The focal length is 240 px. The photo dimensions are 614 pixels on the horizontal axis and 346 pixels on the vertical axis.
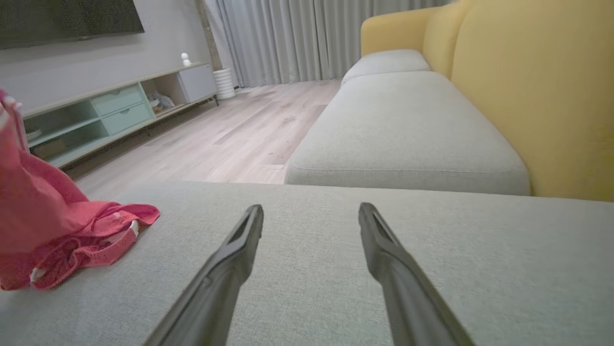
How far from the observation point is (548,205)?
12.84 inches

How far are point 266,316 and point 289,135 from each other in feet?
5.272

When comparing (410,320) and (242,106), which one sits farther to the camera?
(242,106)

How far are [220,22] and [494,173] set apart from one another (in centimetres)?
414.5

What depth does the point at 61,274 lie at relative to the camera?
0.331 metres

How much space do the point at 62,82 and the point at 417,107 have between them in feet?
8.266

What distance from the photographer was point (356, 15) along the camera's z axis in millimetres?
2967

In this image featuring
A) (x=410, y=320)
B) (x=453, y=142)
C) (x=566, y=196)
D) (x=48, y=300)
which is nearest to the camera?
(x=410, y=320)

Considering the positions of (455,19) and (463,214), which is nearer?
(463,214)

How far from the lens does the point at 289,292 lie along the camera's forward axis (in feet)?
0.836

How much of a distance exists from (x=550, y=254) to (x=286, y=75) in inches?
152.90

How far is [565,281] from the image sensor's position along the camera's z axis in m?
0.223

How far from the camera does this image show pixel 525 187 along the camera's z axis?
479mm

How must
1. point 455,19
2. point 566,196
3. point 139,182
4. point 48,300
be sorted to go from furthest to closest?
point 139,182
point 455,19
point 566,196
point 48,300

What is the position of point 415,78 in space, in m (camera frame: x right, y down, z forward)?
(0.523, -0.557, 1.137)

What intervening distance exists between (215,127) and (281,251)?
2201 mm

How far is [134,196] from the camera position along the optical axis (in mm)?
535

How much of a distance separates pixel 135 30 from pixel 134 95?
0.743 meters

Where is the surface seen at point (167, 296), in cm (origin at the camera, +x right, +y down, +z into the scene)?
(-16.5, 12.2, 27.6)

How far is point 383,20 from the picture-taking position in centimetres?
234.1

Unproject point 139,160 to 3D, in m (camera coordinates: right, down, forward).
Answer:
(-1.278, -0.249, 1.783)

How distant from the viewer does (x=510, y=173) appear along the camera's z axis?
1.570 ft

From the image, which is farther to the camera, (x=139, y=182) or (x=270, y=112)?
(x=270, y=112)
